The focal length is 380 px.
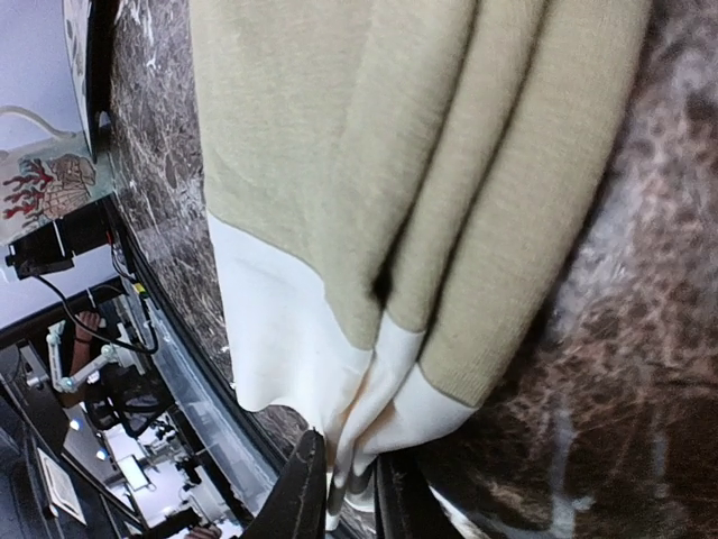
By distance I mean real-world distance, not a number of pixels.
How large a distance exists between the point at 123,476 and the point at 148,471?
10.24 inches

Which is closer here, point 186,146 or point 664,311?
point 664,311

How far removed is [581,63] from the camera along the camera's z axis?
3.0 centimetres

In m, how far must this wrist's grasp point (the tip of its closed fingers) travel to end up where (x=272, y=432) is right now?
0.110

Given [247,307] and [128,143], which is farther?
[128,143]

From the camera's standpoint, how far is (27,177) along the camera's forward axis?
0.265m

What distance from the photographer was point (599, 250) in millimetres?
39

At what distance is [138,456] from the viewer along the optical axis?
2811 millimetres

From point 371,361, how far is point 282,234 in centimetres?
3.0

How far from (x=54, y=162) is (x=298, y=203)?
0.357 m

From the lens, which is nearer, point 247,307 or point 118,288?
point 247,307

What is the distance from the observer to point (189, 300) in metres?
0.218

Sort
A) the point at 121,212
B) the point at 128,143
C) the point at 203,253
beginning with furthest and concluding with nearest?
the point at 121,212
the point at 128,143
the point at 203,253

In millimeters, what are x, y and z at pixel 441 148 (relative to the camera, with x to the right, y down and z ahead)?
(11, -14, 43)

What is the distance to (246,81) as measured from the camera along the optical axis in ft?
0.209

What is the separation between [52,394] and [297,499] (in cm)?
110.8

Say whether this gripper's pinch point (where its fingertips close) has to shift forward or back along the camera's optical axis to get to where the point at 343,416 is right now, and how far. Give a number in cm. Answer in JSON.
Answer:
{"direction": "back", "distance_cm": 1.7}

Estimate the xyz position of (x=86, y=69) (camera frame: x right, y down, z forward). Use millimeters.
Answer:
(-168, -128, 184)

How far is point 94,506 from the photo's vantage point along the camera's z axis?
358.5 centimetres

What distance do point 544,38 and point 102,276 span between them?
0.809 m

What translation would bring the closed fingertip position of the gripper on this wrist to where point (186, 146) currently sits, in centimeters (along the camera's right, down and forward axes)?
(-6.1, -9.8, 3.6)

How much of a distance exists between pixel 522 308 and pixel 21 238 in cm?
49.9

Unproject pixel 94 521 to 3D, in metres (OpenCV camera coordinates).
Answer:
(-3.192, 3.165, 3.380)

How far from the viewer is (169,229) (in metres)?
0.195

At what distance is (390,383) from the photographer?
0.063 meters

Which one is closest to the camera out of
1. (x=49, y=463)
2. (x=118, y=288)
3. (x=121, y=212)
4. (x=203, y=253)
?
(x=203, y=253)

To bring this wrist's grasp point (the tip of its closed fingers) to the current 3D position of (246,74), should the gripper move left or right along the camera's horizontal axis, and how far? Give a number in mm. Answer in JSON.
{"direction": "left", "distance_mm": 19}
